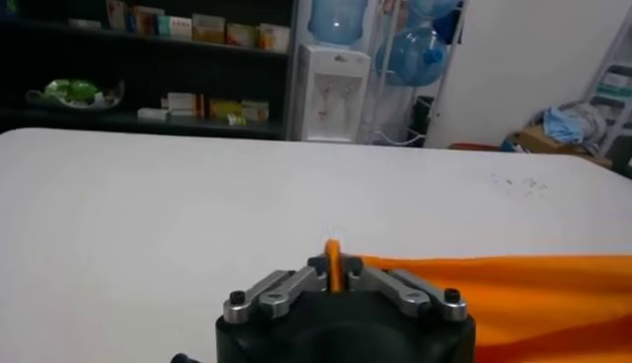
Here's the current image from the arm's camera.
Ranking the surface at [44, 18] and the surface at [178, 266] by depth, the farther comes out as the surface at [44, 18].
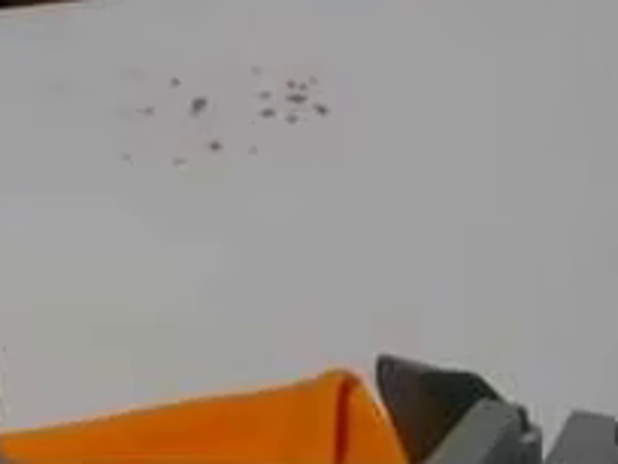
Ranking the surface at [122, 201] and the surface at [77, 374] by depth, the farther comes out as the surface at [122, 201].
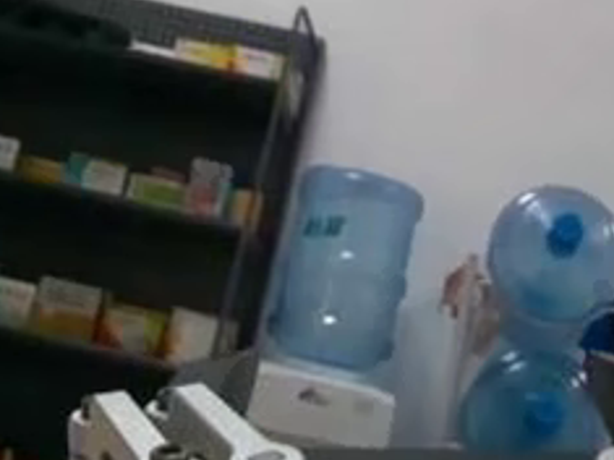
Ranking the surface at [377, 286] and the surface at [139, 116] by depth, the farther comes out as the surface at [139, 116].
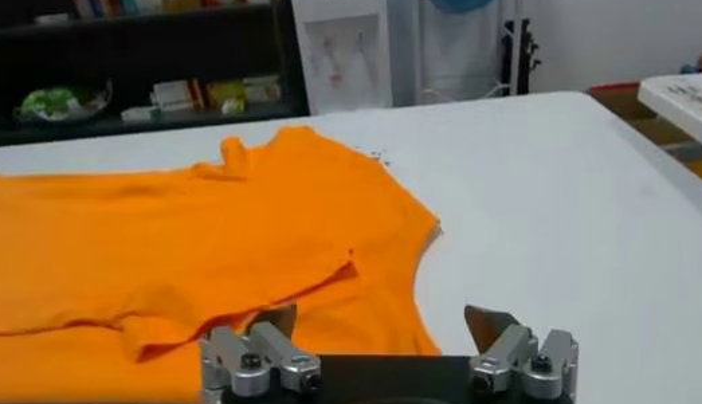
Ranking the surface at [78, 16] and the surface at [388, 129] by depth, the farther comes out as the surface at [78, 16].
